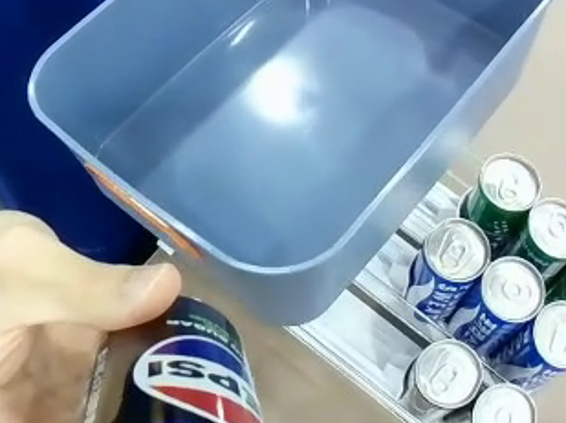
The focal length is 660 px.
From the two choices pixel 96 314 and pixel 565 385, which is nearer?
pixel 96 314

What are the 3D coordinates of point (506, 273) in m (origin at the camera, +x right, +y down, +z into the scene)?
(0.173, 0.044, 0.490)

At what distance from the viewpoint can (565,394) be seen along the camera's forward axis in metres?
0.588

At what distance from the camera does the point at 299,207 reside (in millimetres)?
406

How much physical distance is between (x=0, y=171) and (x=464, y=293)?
389 mm

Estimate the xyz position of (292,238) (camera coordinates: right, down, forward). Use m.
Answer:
(0.006, 0.016, 0.397)

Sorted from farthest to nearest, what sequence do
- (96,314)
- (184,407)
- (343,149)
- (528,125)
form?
(528,125), (343,149), (96,314), (184,407)

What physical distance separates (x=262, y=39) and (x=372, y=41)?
3.06 inches

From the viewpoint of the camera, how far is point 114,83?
406mm

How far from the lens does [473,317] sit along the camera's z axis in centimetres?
51.6

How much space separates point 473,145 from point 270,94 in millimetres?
324

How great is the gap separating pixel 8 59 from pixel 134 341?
36.0 centimetres

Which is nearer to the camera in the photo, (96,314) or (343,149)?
(96,314)

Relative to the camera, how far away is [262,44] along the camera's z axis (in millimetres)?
463

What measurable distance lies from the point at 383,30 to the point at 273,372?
327 millimetres

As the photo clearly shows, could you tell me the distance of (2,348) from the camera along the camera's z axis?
206 mm

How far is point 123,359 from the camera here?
0.494 ft

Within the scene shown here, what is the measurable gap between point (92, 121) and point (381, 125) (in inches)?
7.31

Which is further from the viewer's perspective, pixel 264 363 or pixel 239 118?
pixel 264 363

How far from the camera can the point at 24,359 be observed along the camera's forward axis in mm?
220

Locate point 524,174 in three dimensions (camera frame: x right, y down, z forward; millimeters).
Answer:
(201, -34, 525)

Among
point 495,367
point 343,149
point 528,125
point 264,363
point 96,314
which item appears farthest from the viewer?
point 528,125

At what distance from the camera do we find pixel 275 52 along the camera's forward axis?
1.517ft
